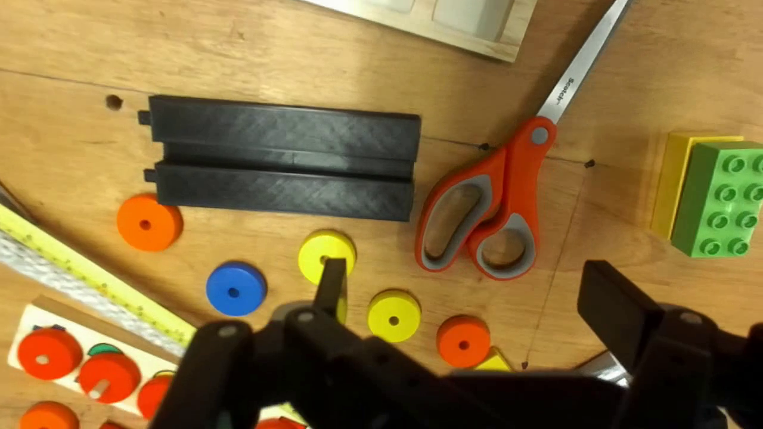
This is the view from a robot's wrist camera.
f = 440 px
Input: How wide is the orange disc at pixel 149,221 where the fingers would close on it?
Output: 0.04 m
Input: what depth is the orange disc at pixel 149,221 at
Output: 0.27 m
